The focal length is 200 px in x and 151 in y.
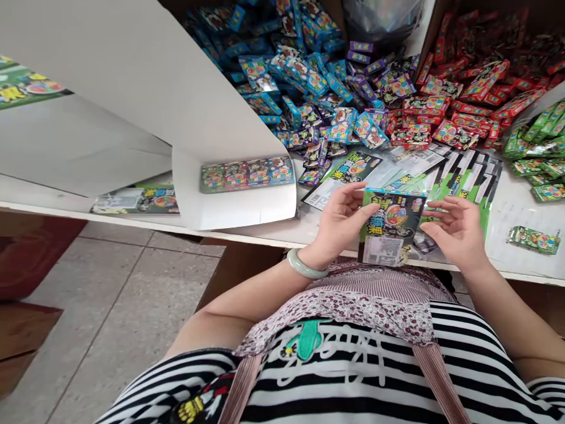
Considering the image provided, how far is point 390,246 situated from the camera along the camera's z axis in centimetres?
28.2

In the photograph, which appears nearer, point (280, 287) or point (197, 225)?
point (280, 287)

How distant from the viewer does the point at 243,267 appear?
69.1 cm

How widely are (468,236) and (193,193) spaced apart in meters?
0.506

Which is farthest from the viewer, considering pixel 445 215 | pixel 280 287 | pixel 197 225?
pixel 197 225

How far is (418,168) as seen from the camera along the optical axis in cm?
31.7

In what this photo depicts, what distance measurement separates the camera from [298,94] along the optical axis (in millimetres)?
461

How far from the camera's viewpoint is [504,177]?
0.288m

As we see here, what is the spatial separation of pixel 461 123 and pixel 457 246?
329 millimetres

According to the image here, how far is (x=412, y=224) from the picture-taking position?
0.791 ft

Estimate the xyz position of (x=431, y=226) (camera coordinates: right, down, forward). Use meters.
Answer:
(0.172, 0.024, 0.199)

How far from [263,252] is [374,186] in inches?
17.90

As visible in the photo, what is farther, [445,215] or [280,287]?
[280,287]

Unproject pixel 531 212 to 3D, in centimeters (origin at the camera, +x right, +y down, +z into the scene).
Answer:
(47.2, 0.2, 24.3)

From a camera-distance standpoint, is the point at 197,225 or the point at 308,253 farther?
the point at 197,225

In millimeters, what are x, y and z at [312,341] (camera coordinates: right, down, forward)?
(23, 139, 167)

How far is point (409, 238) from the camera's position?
258mm

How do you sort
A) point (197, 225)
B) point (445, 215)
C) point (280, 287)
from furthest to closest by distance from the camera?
point (197, 225), point (280, 287), point (445, 215)

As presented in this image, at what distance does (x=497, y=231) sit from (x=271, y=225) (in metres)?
0.459

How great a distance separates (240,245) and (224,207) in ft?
0.854

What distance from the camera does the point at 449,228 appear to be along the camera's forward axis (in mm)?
230

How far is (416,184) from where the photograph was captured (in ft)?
1.009

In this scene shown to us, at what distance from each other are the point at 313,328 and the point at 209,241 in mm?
649
